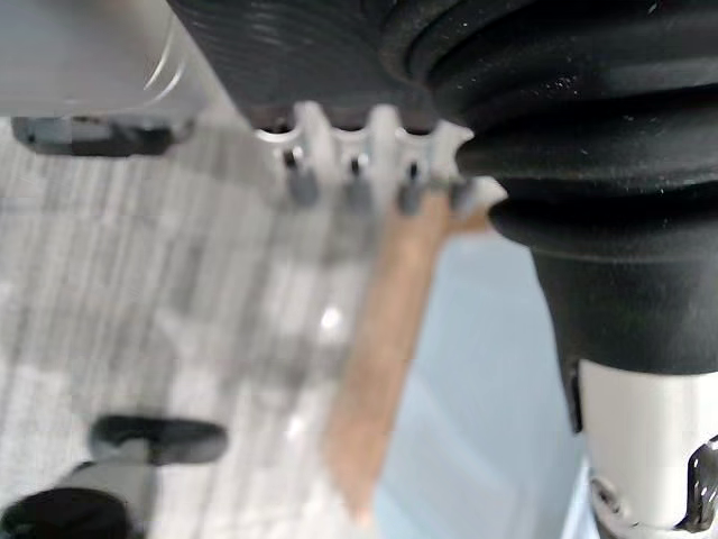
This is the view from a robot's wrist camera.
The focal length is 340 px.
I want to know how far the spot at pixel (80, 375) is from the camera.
About 494 mm

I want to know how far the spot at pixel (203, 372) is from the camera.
About 556 mm

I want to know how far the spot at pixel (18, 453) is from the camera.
About 473 mm

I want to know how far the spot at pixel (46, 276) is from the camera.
About 467 mm

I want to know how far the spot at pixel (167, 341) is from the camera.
About 530 mm

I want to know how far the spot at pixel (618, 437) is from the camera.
About 64 mm

